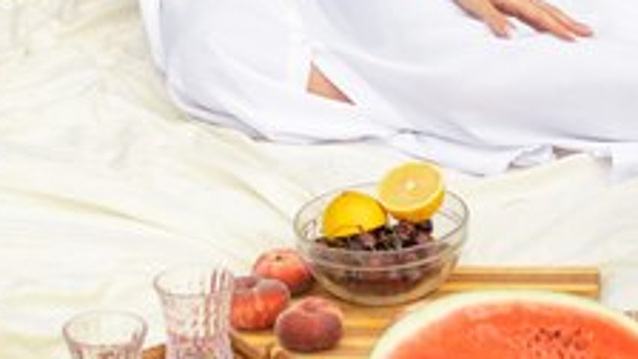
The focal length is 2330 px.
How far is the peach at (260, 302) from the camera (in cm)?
364.2
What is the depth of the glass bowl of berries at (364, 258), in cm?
372.1
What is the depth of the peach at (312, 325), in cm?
356.4
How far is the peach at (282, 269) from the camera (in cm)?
377.3
